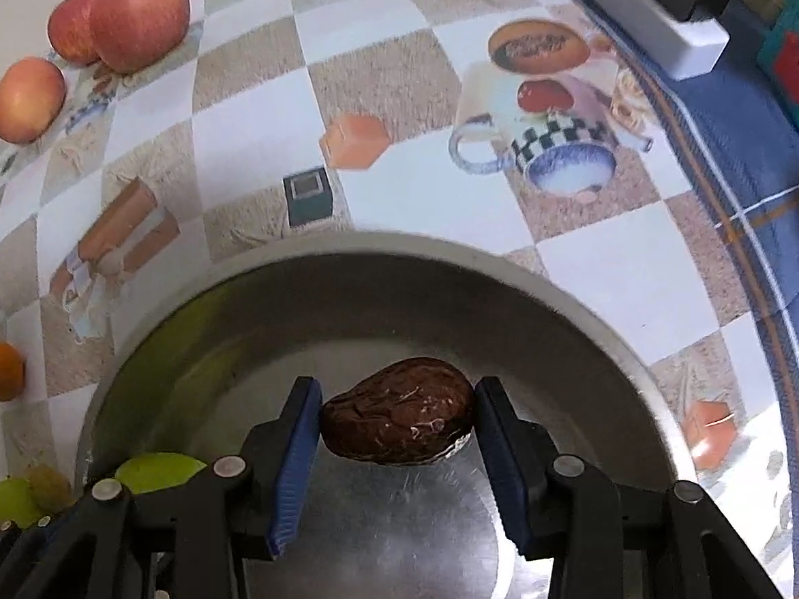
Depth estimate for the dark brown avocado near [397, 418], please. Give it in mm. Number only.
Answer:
103
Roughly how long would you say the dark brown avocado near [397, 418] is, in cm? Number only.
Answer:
4.1
